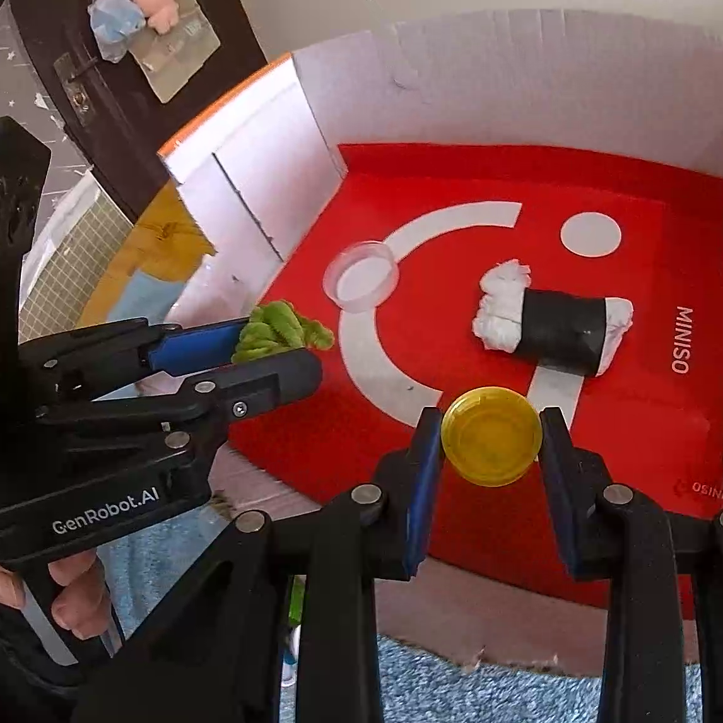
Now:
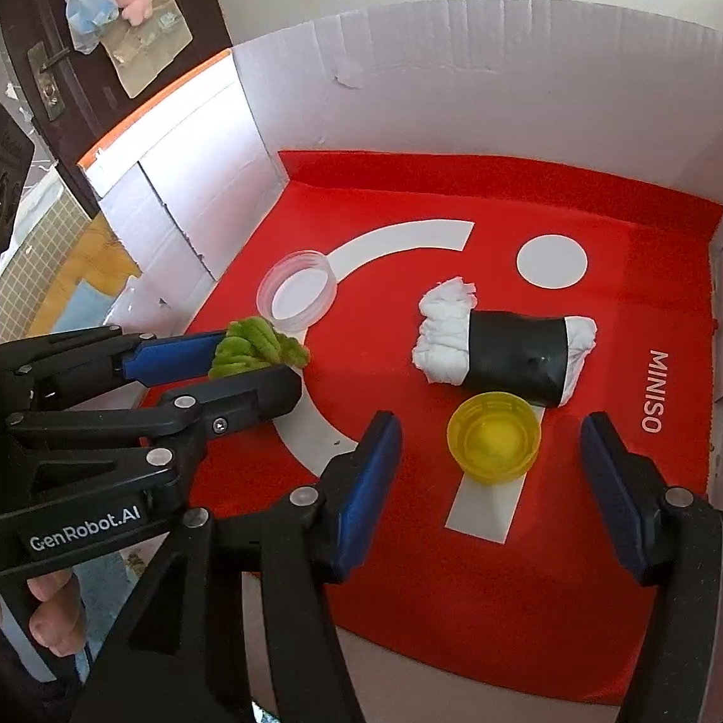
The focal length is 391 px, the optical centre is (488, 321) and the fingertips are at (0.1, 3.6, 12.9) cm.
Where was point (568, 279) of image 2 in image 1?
[605, 249]
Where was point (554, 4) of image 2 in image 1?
[584, 15]
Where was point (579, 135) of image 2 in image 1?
[609, 126]
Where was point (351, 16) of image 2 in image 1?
[405, 25]
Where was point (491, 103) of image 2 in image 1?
[533, 100]
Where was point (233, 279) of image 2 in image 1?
[300, 259]
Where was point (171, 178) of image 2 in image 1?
[243, 168]
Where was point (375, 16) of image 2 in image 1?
[428, 26]
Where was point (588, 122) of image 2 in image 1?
[617, 114]
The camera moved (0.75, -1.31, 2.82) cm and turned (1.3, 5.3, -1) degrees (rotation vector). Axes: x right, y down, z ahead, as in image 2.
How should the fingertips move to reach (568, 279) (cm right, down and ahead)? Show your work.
In image 1: (605, 249)
Lens distortion: too large to triangulate
Depth by eye ≈ 17.0 cm
Right of the camera = (x - centre x) · depth / focal length = (568 - 488) · 17.0 / 391 = 3.5 cm
Down from the camera = (y - centre y) · depth / focal length = (279 - 321) · 17.0 / 391 = -1.8 cm
From the fingertips = (right, down, depth) - fingertips = (3.5, -1.8, 17.0) - (0.1, 3.6, 12.9) = (3.4, -5.4, 4.1) cm
Is that point where the fingertips would close? no
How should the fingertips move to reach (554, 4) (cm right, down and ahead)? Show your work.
In image 1: (584, 15)
Lens distortion: too large to triangulate
Depth by eye ≈ 11.3 cm
Right of the camera ≈ 2.6 cm
Down from the camera ≈ -12.3 cm
From the fingertips = (right, down, depth) - fingertips = (2.6, -12.3, 11.3) - (0.1, 3.6, 12.9) = (2.5, -15.9, -1.6) cm
Is that point where the fingertips would close? no
